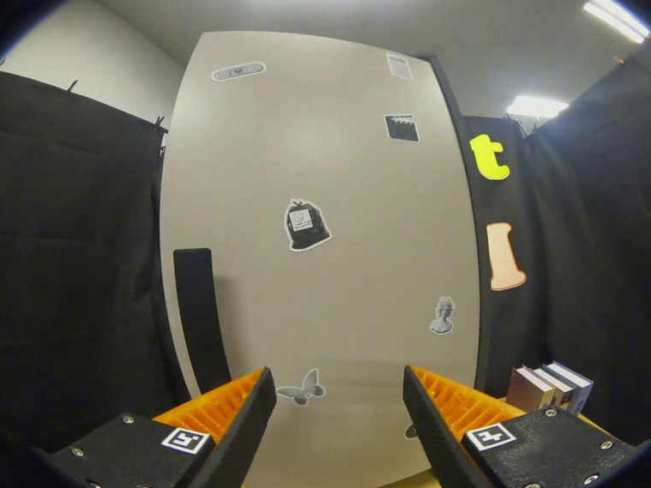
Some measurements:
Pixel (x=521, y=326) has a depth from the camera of 0.845 m.
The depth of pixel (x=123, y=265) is 0.778 m.
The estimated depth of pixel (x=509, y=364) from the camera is 0.836 m.
